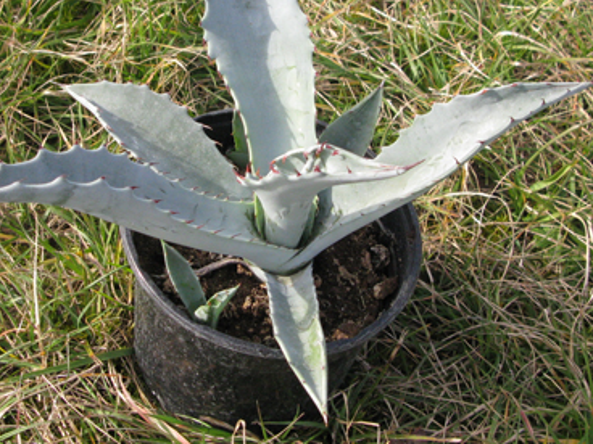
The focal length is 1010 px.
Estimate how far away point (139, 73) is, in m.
0.94
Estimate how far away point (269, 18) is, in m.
0.65
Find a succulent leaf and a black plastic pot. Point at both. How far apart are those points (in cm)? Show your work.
Succulent leaf: at (124, 201), depth ≈ 53.5 cm
Black plastic pot: at (240, 362), depth ≈ 64.9 cm
Offset in the image plane ≈ 12.4 cm
Depth offset = 64.9 − 53.5 = 11.4 cm
Total distance = √(offset in the image plane² + depth offset²) = √(12.4² + 11.4²) = 16.8 cm
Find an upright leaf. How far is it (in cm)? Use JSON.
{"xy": [260, 39], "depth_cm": 65.2}
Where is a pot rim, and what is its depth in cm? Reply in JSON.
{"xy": [273, 351], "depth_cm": 62.8}
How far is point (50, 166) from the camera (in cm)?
53.8
